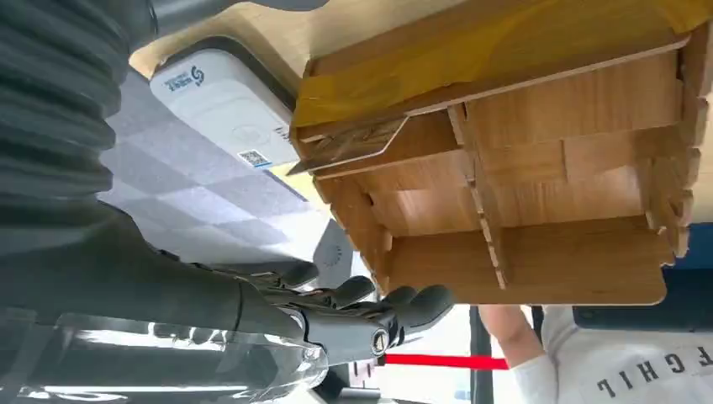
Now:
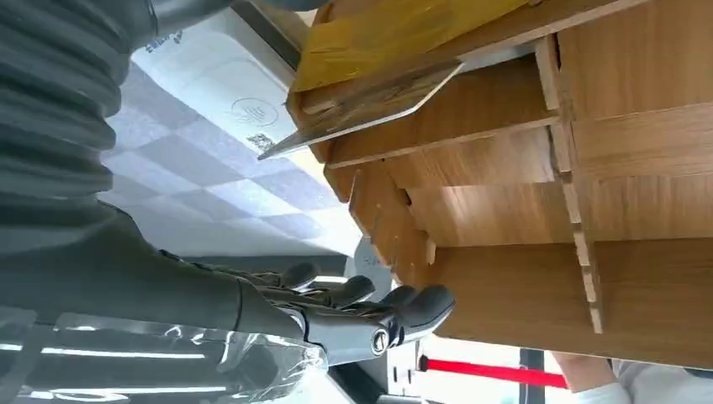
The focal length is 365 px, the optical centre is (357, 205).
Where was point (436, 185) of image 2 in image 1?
[391, 190]
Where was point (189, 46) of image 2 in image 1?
[207, 89]
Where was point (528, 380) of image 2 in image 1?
[476, 365]
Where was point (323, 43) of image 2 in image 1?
[312, 92]
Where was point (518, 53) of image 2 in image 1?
[441, 107]
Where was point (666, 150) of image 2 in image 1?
[532, 166]
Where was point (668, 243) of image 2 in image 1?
[545, 227]
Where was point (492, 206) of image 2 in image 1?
[432, 205]
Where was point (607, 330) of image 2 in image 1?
[509, 287]
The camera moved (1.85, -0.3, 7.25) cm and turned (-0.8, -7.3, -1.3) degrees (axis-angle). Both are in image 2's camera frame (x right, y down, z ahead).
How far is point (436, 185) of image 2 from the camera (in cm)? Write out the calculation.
In image 1: (391, 190)
Lens distortion: small
With the camera's turn undone = (391, 190) rotated by (0.8, 7.3, 1.3) degrees = (439, 186)
Parallax in x = 439 - 436 = 3 px, too small to triangulate
Depth ≈ 20.8 cm
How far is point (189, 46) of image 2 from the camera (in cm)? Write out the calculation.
In image 1: (207, 89)
Lens distortion: small
With the camera's turn undone = (207, 89) rotated by (0.8, 7.3, 1.3) degrees = (261, 86)
Parallax in x = 261 - 189 = 72 px
Pixels from centre = 261 - 357 = -96 px
Depth = (focal length * move right - pixels from centre * move ahead) / parallax = (365 * 1.85 - (-96) * 7.25) / 72 = (675.25 - (-696)) / 72 = 1371.25 / 72 = 19.0 cm
